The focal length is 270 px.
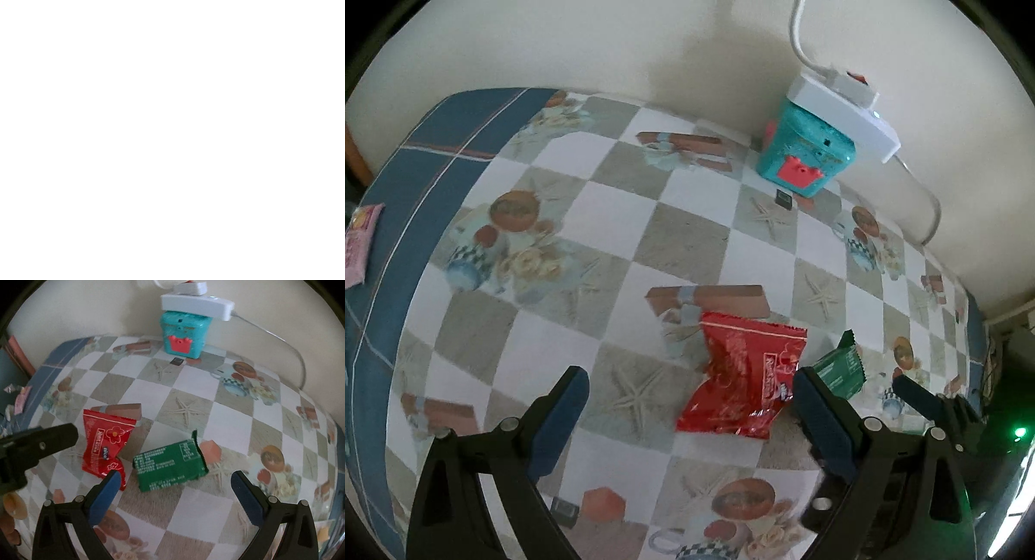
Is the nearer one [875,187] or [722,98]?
[722,98]

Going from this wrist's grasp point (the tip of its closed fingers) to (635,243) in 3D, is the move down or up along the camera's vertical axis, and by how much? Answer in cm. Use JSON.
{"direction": "up", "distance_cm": 7.6}

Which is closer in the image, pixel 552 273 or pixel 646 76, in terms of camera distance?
pixel 552 273

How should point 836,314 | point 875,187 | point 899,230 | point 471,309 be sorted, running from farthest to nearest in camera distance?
point 899,230 → point 875,187 → point 836,314 → point 471,309

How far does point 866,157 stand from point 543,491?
46.3 cm

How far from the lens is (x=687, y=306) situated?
0.192 meters

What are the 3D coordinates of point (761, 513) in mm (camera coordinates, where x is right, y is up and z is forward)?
(58, -174, 153)

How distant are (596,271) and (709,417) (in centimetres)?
12.7

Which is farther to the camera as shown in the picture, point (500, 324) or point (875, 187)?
point (875, 187)

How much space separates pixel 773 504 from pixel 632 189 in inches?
11.55

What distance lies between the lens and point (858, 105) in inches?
5.99

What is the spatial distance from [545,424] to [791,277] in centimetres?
21.4

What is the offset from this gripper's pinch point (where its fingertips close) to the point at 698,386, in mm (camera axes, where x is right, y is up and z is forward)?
(7, -26, 39)

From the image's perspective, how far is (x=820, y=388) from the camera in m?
0.089

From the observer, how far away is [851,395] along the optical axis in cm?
17.6

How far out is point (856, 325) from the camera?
0.226 m

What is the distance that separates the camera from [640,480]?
5.74 inches

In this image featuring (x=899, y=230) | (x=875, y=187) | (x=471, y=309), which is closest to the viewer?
(x=471, y=309)

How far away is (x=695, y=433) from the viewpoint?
166mm

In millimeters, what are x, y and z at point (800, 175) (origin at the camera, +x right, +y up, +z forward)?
(113, 123, 231)

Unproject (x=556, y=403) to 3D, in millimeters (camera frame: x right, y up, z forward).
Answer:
(-46, -38, 79)

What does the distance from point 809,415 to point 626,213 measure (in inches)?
7.48

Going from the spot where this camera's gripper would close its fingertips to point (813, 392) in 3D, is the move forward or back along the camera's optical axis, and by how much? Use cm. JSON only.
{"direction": "back", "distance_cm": 4.1}

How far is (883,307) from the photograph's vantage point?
24.5 cm

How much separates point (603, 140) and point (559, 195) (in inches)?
3.13

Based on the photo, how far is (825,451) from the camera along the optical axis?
0.072m

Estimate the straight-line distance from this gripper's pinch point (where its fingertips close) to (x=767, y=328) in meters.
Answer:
0.058
